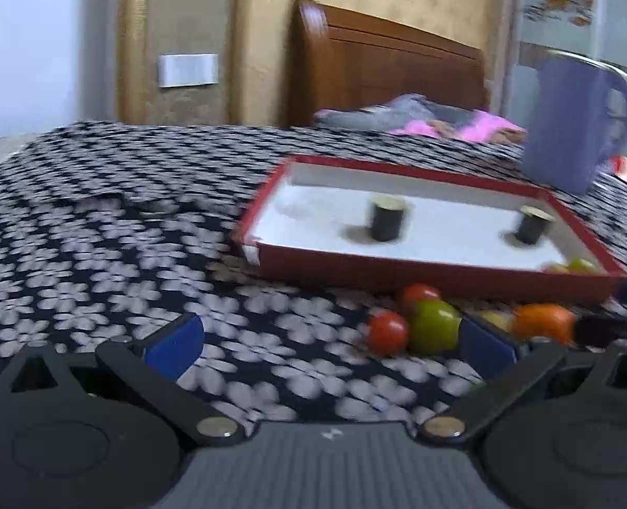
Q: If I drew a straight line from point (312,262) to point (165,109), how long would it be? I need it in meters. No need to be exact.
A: 0.89
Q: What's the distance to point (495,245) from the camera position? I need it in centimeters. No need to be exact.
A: 35
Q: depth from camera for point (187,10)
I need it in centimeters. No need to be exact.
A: 86
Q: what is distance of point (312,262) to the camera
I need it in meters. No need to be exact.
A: 0.26
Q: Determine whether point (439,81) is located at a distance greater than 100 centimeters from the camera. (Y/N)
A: Y
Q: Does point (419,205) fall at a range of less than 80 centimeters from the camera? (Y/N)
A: Y
